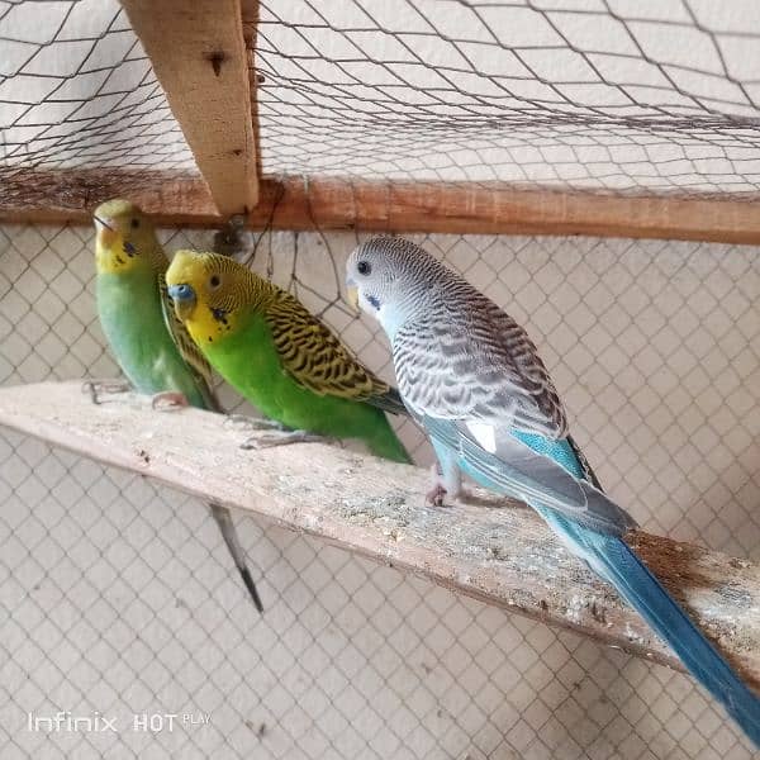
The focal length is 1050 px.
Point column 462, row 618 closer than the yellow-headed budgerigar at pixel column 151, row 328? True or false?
false

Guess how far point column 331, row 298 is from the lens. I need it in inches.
18.1 in

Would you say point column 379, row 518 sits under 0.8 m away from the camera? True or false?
true

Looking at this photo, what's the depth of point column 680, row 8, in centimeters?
35.8 cm

